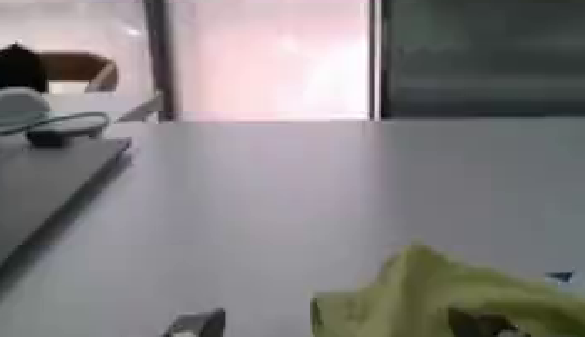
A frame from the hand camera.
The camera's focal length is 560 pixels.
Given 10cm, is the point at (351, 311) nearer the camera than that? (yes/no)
no

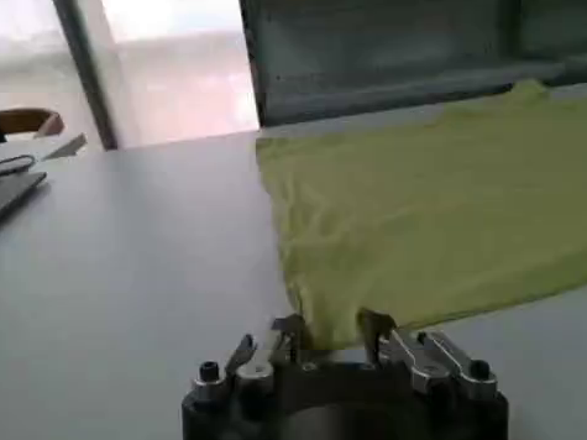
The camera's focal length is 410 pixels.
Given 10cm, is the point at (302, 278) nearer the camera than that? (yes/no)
no

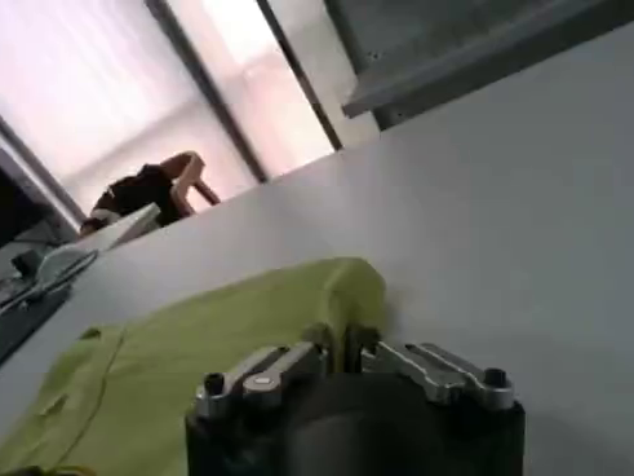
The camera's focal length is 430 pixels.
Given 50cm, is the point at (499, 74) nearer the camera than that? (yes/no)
no

